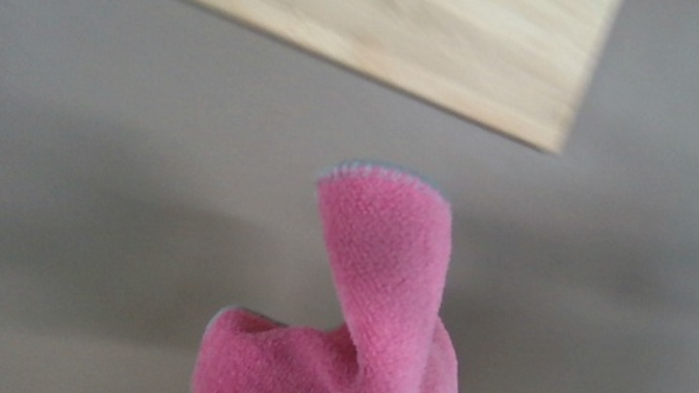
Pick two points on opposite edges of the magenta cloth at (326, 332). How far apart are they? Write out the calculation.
Physical size ≈ 8.1 cm
Edges: (203, 337), (444, 328)
Apparent size = √((444 - 203)² + (337 - 328)²) = 241 px
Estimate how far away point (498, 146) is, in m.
0.47
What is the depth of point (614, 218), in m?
0.53
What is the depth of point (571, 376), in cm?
57.9
